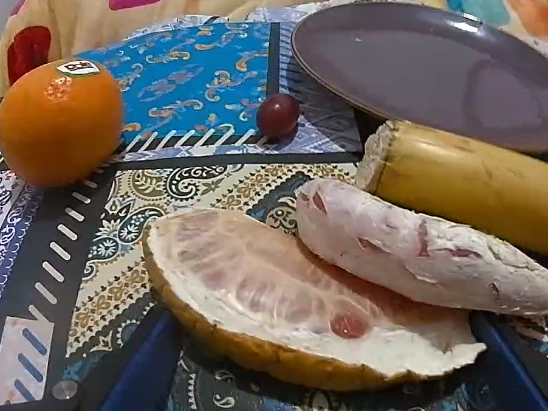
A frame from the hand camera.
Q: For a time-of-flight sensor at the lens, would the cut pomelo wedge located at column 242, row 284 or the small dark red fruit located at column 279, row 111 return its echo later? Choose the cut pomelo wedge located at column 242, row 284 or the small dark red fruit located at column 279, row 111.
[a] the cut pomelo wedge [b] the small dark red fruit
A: [b]
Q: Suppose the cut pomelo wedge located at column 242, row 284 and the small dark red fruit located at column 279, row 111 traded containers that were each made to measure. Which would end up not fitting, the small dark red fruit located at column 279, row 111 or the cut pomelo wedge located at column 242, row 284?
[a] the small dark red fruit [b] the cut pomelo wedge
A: [b]
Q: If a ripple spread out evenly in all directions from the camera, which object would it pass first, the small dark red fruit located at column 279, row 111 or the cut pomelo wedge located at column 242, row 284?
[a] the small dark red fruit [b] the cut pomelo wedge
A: [b]
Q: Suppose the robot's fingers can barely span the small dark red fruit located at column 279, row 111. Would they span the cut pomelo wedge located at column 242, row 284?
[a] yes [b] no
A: [b]
